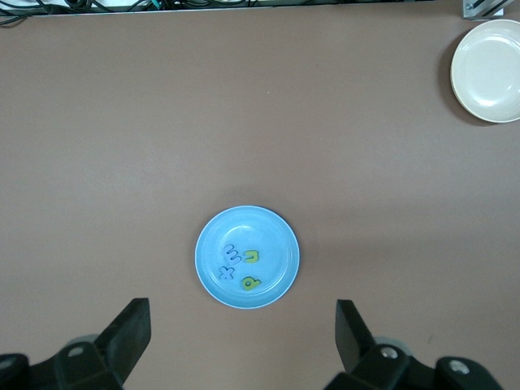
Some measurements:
Camera-to-cream plate near (490, 71) range (inches)?

24.9 inches

the blue plate near (277, 236) how wide
I need it in inches.

7.9 inches

What is the depth value of the blue plate near (277, 236) (inches)?

24.5 inches

